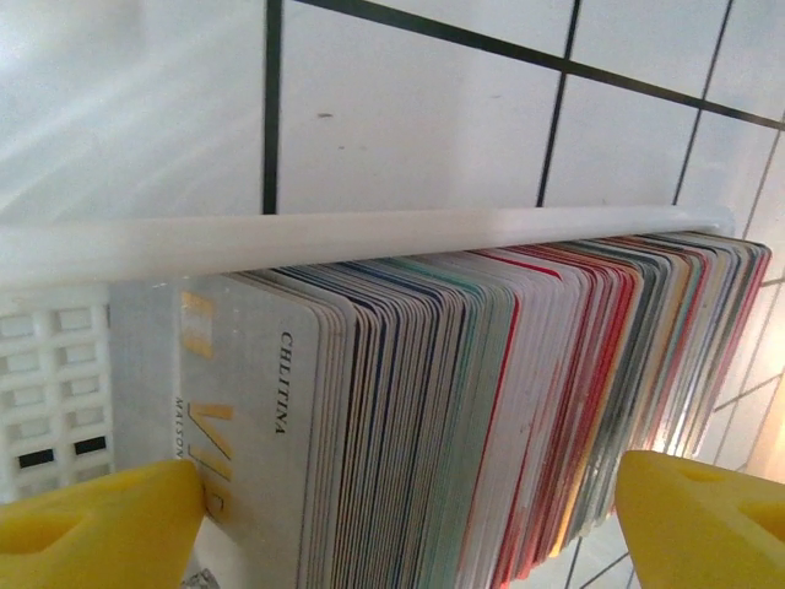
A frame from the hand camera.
[request] how much sideways and how much vertical for the gripper to target the white slotted tray at (49, 368)
[cm] Roughly is fine. Answer in a sentence.
[reply] Adjust 7 centimeters to the left and 2 centimeters up.
[request] Would a 3 centimeters advance of the TCP along its approach vector fall short of the white slotted tray at (49, 368)?
[reply] no
